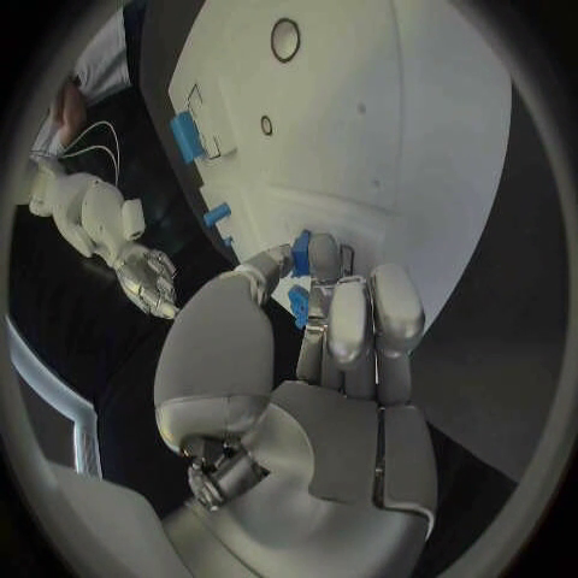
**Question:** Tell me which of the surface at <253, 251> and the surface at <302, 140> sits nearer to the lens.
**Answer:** the surface at <302, 140>

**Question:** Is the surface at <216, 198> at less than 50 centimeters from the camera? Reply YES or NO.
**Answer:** YES

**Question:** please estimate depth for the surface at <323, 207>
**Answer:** It's about 12.0 centimeters away.

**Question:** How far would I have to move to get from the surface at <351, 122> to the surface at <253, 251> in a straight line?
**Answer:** Just about 22.8 centimeters.

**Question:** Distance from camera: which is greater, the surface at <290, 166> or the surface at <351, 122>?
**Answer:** The surface at <290, 166> is further.

